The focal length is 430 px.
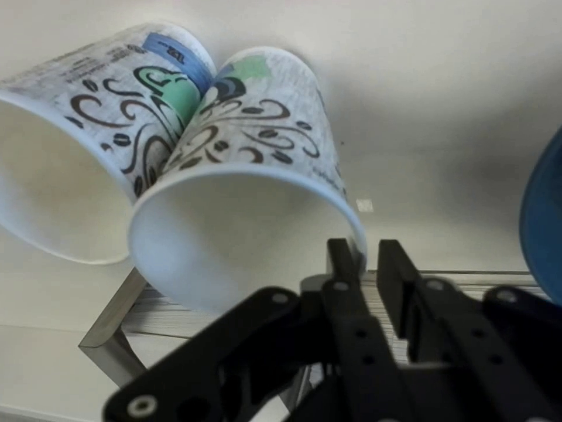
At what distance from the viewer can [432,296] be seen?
121 mm

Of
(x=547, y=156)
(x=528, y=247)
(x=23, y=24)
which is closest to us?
(x=547, y=156)

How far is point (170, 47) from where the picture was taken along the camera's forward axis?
21.9cm

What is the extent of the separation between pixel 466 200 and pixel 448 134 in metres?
0.05

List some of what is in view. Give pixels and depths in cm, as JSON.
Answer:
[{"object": "paper cup", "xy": [256, 140], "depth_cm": 13.8}]

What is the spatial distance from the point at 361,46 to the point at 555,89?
0.09 metres

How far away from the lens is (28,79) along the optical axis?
162 millimetres

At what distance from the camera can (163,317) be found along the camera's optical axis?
0.996 ft

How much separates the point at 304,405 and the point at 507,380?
0.04m

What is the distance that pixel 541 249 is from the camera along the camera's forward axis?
0.20m

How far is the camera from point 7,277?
1.681ft

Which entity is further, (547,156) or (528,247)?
(528,247)

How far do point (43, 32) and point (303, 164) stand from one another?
22.2 cm

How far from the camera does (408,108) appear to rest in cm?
23.0

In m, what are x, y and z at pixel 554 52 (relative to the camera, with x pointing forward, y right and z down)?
(0.192, 0.123, -0.071)

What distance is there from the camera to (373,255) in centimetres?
31.5

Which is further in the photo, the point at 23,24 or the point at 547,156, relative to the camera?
the point at 23,24

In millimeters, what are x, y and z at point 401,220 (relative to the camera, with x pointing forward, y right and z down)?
(284, 80, 6)
